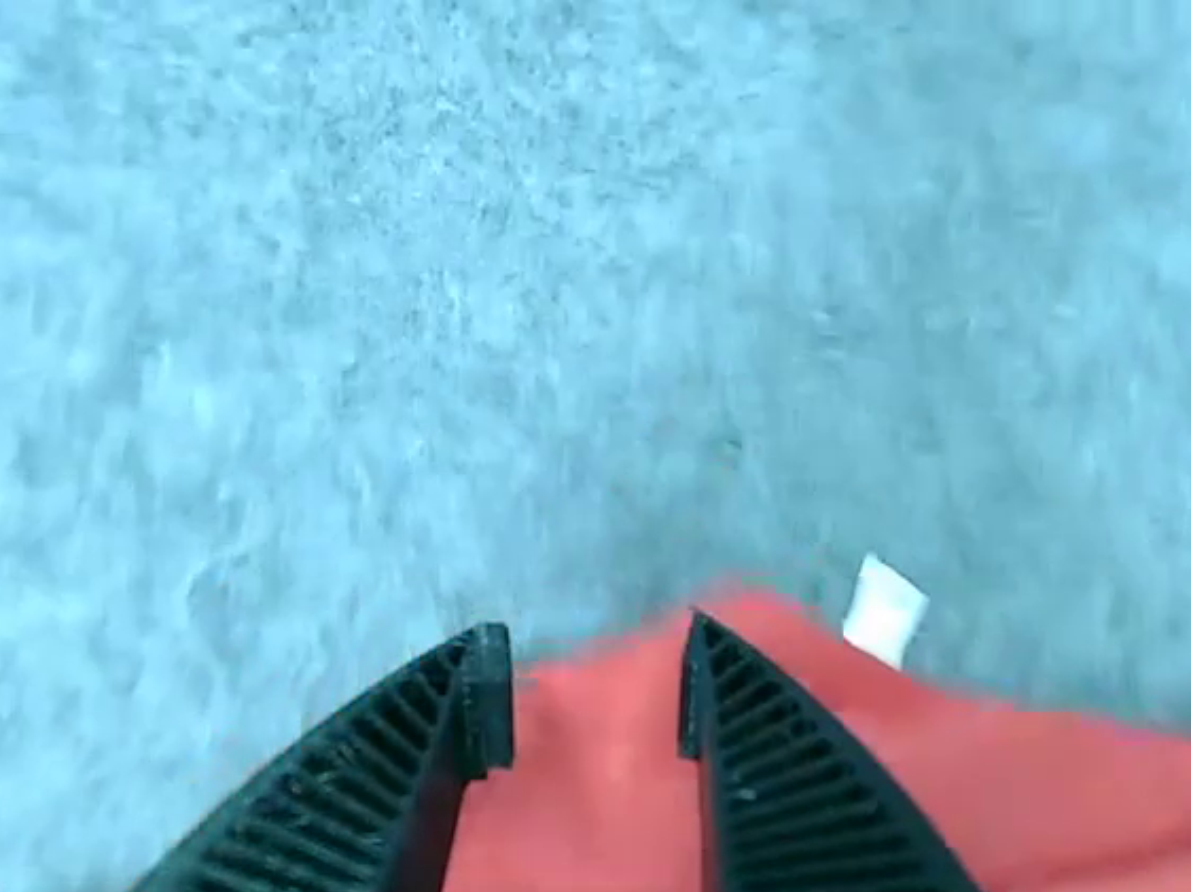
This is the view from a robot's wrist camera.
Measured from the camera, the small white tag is 0.173 m away.
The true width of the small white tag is 0.013 m.
